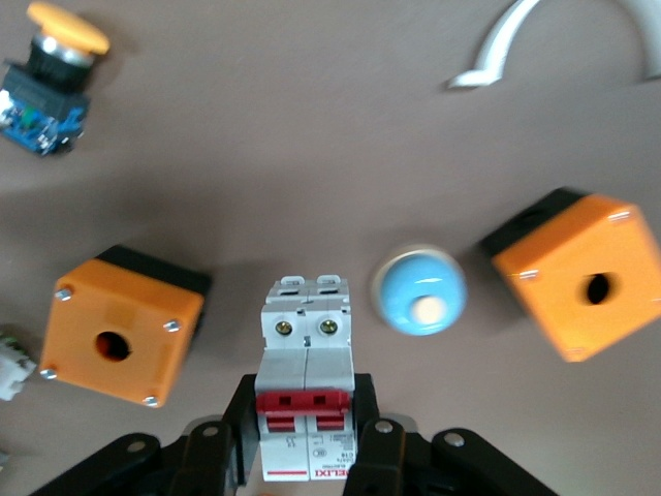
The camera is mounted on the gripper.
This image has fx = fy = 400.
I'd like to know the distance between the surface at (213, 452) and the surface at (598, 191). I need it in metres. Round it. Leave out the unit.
0.30
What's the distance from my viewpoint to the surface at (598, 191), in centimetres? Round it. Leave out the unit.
28
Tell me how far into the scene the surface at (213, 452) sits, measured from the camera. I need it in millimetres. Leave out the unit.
105
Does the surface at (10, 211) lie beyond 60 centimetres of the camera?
Nope
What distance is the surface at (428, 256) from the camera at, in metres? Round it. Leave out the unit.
0.27
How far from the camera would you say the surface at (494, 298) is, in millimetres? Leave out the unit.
306
